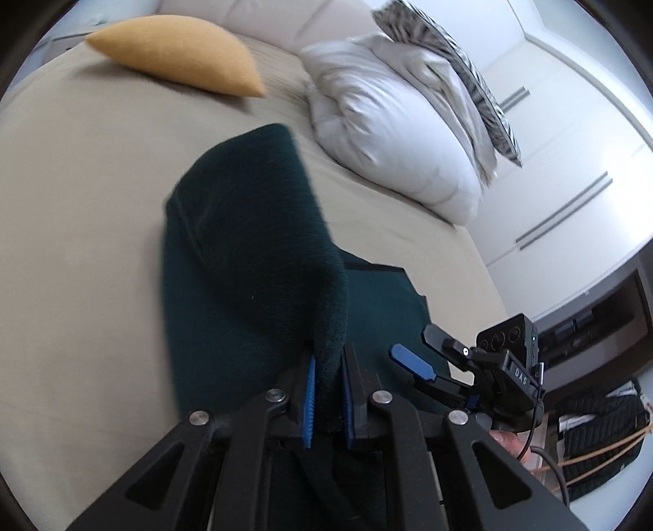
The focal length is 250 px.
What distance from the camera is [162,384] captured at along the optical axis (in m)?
0.130

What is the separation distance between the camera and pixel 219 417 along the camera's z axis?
65mm

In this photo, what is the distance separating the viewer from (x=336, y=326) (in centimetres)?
11.3

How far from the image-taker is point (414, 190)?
0.502 meters

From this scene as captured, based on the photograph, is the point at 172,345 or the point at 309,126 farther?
the point at 309,126

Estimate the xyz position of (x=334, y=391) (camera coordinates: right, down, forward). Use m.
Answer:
(0.004, 0.050, 0.105)

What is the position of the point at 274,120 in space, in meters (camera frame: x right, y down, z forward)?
(-0.101, -0.310, 0.402)

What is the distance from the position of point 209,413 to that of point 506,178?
1.831 m

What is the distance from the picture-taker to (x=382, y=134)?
0.371 metres

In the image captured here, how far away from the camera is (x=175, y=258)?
165 mm

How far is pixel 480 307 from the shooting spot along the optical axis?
0.589m

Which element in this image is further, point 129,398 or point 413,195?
point 413,195

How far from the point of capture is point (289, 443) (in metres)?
0.064

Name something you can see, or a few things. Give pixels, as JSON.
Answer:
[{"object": "beige bed", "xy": [82, 204]}, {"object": "dark green fleece garment", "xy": [253, 262]}]

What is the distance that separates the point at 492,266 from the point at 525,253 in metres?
0.244

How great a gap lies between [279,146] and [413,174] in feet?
1.365

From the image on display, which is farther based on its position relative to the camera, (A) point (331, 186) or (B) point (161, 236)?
(A) point (331, 186)

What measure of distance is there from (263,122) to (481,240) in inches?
59.03
